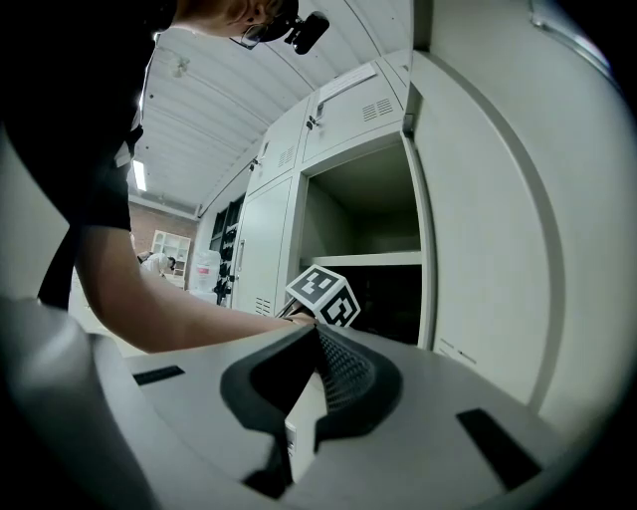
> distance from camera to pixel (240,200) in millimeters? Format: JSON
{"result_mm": 2888}
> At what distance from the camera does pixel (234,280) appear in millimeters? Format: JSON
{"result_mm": 460}
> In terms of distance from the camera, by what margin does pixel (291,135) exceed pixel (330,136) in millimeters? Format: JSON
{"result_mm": 128}
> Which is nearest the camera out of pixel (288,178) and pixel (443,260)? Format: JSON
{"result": "pixel (443,260)"}
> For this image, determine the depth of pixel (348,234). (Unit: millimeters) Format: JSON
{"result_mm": 591}
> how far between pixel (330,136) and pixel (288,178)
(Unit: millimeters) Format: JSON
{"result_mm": 155}
